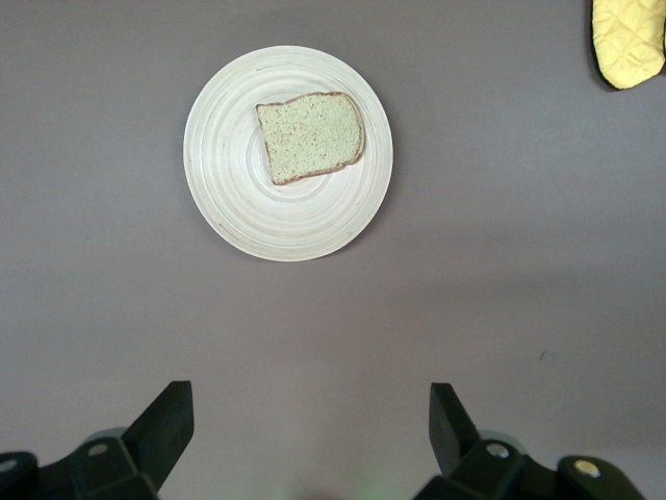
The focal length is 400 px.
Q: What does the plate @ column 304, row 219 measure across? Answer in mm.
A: 301 mm.
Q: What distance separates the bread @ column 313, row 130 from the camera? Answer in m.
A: 0.575 m.
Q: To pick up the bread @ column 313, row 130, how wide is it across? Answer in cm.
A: 14.3 cm.
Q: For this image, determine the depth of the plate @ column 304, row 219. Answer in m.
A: 0.609 m.
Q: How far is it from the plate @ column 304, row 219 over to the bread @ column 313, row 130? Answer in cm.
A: 12.9 cm.
